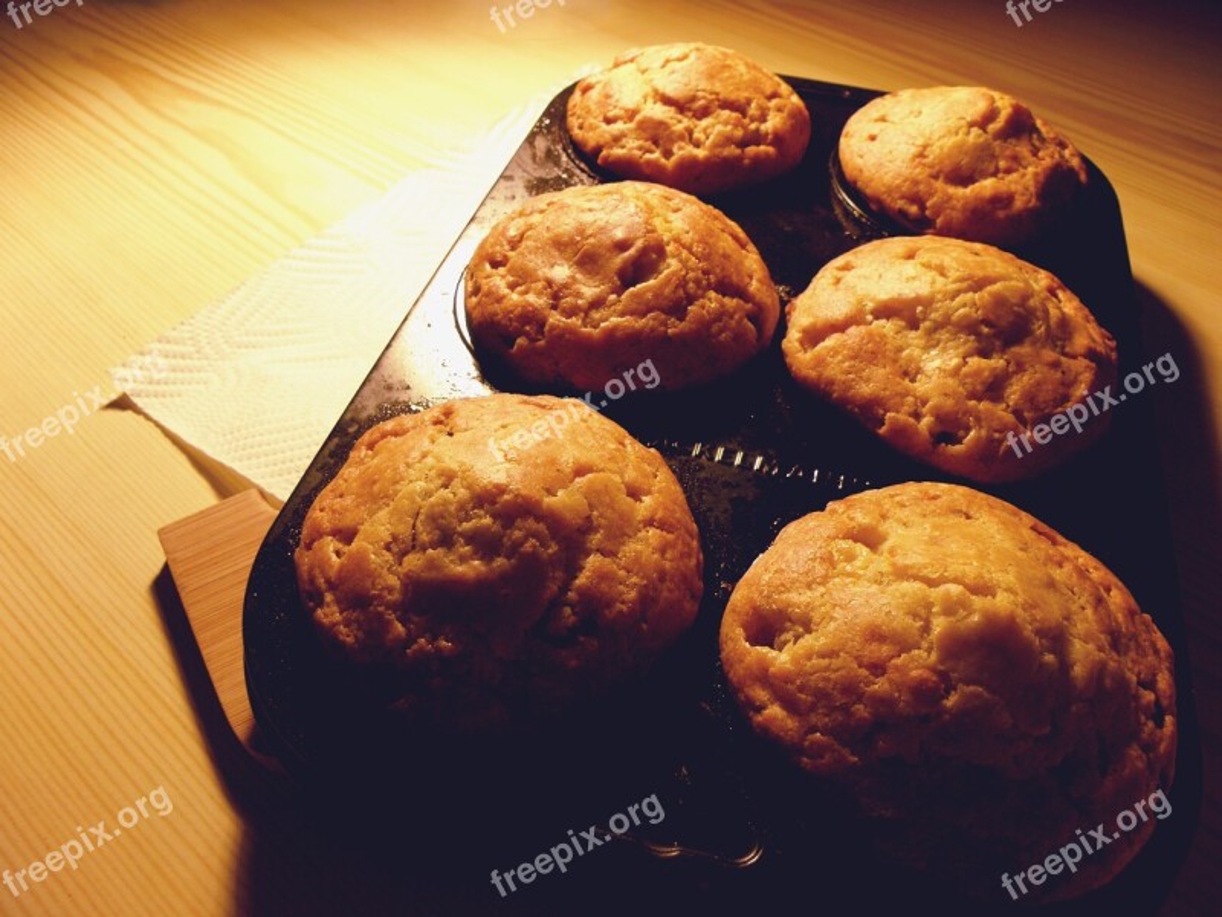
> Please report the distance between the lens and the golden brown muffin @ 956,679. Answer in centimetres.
About 17.1 cm
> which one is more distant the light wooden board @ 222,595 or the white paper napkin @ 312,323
The white paper napkin
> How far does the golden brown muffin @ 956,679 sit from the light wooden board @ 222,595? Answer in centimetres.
About 14.5 cm
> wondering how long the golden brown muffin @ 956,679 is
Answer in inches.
About 3.0 in
